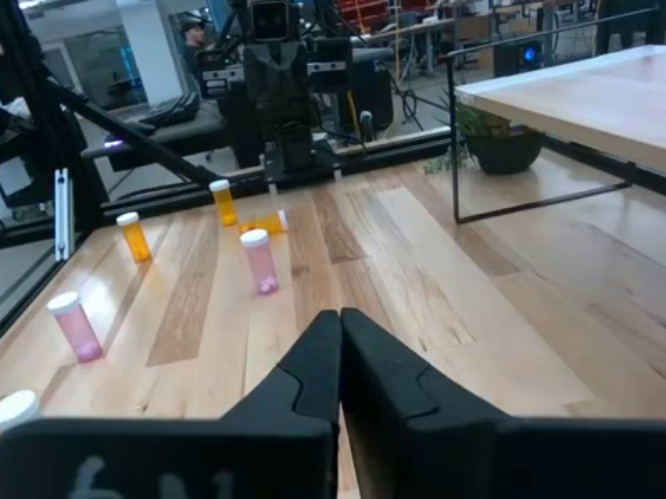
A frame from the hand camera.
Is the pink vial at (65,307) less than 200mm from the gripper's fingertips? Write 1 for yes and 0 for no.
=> 0
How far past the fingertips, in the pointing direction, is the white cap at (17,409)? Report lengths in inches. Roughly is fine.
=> 5
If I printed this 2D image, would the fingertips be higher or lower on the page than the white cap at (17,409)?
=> higher
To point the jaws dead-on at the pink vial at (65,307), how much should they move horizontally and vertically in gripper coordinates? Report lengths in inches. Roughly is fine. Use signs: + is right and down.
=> [-8, 5]
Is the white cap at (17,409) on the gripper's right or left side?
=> left
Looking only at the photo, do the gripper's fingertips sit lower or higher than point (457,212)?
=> lower
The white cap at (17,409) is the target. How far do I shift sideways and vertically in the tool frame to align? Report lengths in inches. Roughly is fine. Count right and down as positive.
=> [-7, 5]
